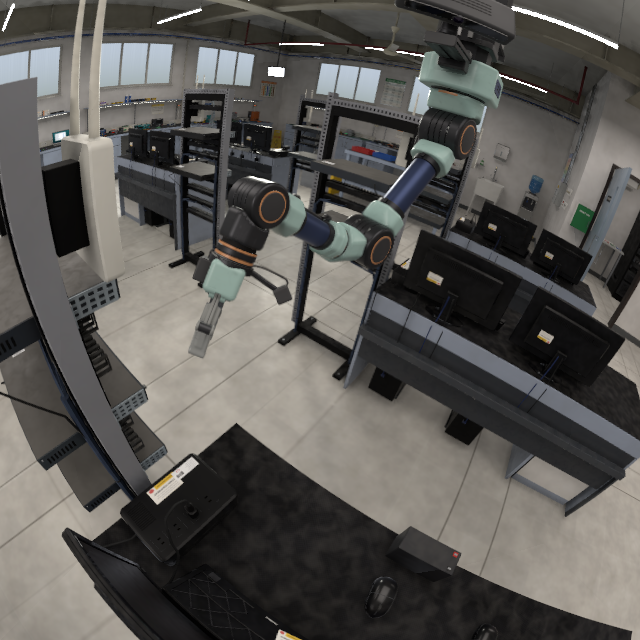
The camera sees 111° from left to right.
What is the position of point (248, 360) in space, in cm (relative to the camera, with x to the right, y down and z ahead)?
(-46.4, 26.3, 210.0)

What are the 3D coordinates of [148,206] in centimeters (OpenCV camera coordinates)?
(-186.4, -123.4, 312.0)

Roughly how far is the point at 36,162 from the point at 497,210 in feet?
9.652

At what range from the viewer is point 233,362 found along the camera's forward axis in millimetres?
2062

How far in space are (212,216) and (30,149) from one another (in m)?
2.460

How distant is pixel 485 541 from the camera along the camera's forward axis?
4.274 feet

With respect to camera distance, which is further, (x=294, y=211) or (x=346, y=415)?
(x=346, y=415)

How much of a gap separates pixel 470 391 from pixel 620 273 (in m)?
6.147

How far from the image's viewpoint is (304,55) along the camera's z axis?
6.821 metres

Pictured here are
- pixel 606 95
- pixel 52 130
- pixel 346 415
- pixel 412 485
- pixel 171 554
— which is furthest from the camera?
pixel 52 130

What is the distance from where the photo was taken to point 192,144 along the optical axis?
2.243 metres

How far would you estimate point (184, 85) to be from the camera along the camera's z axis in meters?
5.406

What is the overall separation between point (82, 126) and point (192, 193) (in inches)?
158.27

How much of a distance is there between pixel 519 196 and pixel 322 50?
5.957 metres

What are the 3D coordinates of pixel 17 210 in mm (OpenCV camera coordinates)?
(-339, -123, 246)

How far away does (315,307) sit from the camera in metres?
2.689

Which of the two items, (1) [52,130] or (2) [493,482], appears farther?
(1) [52,130]

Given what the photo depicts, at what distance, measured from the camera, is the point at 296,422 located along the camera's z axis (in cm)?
178.7

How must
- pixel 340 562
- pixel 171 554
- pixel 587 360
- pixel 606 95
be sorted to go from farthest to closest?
pixel 606 95 > pixel 587 360 > pixel 340 562 > pixel 171 554

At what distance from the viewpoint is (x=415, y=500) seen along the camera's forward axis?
148.9cm

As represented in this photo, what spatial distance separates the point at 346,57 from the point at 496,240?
6.943m

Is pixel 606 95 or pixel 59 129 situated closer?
pixel 606 95

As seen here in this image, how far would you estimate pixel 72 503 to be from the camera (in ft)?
3.611
